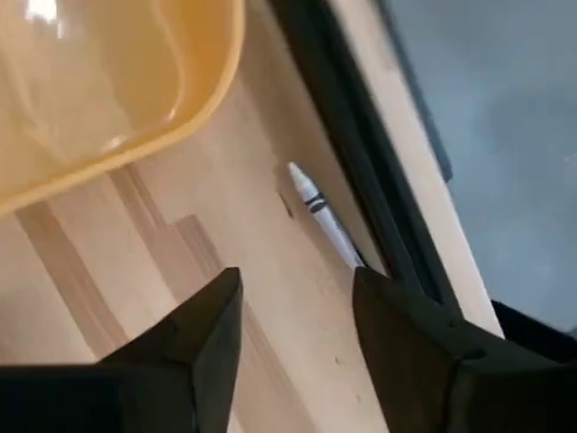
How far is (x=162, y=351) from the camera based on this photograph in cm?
6.0

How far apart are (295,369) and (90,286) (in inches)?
4.07

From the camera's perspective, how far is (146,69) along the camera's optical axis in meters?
0.16

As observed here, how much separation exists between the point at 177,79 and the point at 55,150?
2.36 inches

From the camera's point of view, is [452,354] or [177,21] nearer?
[452,354]

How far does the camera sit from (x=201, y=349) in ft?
0.20

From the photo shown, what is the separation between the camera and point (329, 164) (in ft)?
0.60

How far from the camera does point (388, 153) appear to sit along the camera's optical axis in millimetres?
173

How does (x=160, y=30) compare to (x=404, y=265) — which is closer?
(x=160, y=30)

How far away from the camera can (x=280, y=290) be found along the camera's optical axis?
0.18 metres

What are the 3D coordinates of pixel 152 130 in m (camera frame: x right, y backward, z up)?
(-0.059, -0.165, 0.037)

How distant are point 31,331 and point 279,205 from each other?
0.410ft

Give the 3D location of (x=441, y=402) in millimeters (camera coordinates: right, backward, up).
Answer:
(25, -64, -30)

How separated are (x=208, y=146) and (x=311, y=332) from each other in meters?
0.10

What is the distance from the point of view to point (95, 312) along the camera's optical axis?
17.1 cm

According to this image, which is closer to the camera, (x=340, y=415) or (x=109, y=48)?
(x=109, y=48)

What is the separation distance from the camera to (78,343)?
17.1cm

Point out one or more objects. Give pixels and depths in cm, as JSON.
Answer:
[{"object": "white crayon", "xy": [321, 221], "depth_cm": 18.5}, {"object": "black frame rail", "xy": [348, 143], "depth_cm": 17.4}]
